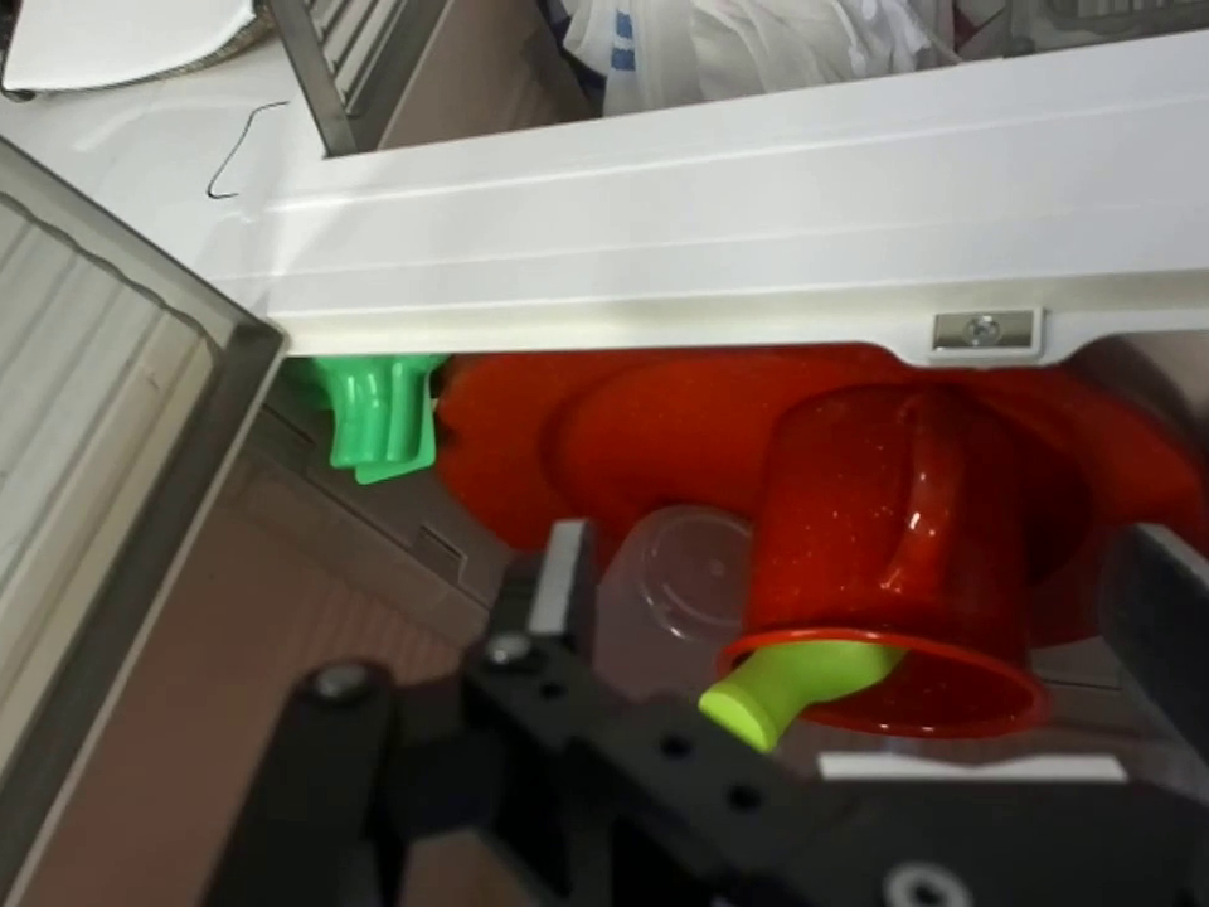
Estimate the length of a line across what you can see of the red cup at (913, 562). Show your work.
True size ≈ 7.3 cm
Endpoints: (752, 562), (1024, 562)
Apparent size = 1024 - 752 = 272 px
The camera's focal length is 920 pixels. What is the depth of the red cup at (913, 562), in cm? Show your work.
Depth = focal length · true size / apparent size = 920 · 7.3 / 272 = 24.7 cm
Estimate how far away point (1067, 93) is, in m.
0.191
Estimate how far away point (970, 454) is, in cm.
24.4
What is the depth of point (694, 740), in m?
0.092
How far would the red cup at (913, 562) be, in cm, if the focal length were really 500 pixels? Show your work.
Depth = focal length · true size / apparent size = 500 · 7.3 / 272 = 13.4 cm
